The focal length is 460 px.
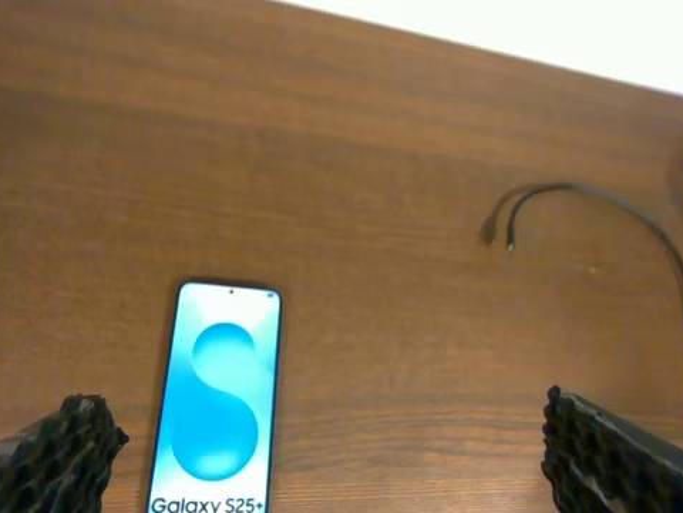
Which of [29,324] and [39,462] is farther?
[29,324]

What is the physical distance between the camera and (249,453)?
0.306m

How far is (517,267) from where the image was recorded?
1.412 ft

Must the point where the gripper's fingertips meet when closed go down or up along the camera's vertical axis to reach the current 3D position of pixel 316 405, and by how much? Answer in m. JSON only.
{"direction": "down", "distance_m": 0.075}

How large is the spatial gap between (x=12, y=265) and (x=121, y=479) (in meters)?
0.161

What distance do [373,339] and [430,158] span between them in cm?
18.6

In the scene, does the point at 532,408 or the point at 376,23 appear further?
the point at 376,23

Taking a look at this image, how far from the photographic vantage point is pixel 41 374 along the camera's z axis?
0.961 feet

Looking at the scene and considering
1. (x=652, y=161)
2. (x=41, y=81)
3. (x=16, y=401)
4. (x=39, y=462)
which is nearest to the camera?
(x=39, y=462)

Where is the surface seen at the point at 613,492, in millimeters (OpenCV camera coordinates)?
(46, 40, 78)

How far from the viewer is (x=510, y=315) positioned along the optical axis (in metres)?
0.411

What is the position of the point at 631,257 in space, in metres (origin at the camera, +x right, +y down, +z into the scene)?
(0.298, 0.001, 0.477)

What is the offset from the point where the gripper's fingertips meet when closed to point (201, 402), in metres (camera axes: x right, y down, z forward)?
(-0.092, 0.064, 0.213)

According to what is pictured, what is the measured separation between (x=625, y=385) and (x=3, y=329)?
0.501 meters

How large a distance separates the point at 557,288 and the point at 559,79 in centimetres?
26.2

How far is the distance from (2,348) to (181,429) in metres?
0.126

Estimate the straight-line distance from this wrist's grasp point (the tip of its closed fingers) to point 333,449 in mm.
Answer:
257

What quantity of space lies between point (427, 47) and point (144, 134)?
12.02 inches

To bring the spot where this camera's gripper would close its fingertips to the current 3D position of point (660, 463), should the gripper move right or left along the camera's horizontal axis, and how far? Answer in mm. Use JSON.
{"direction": "right", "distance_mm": 48}

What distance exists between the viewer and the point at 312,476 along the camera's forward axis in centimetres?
32.0

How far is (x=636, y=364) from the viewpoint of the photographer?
1.423ft

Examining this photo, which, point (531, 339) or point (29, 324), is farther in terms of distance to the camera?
point (531, 339)

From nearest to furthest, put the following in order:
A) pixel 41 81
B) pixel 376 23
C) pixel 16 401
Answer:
pixel 16 401 → pixel 41 81 → pixel 376 23

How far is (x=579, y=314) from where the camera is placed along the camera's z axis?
434 millimetres

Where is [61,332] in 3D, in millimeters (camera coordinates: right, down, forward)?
(-187, 51, 304)

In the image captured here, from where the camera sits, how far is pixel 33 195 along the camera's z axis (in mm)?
327

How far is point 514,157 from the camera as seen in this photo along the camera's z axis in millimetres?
475
